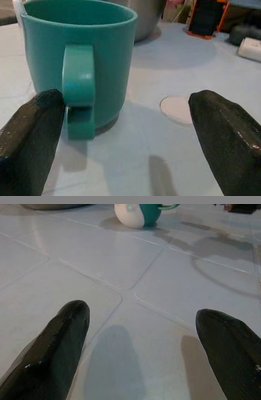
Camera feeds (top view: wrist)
<question>Which is closer to where the photo was taken from, the small white disc @ (x=175, y=108) or point (x=73, y=171)?</question>
<answer>point (x=73, y=171)</answer>
<question>Where along the depth axis is point (x=71, y=176), counting from the camera in centimetres? Digits only.</question>
<answer>13.4</answer>
<question>Depth estimate for point (x=162, y=78), please. [centimetres] Digits only.</question>
<answer>25.8</answer>
<question>Give me the range from the camera to point (x=66, y=87). [centimetres] Digits only.</question>
<answer>8.5</answer>
<question>What's the depth of point (x=114, y=105) in this frame in centimetres? Digits only.</question>
<answer>15.2</answer>
<question>Would you say point (x=197, y=17) or point (x=35, y=174) is farther from the camera?</question>
<answer>point (x=197, y=17)</answer>
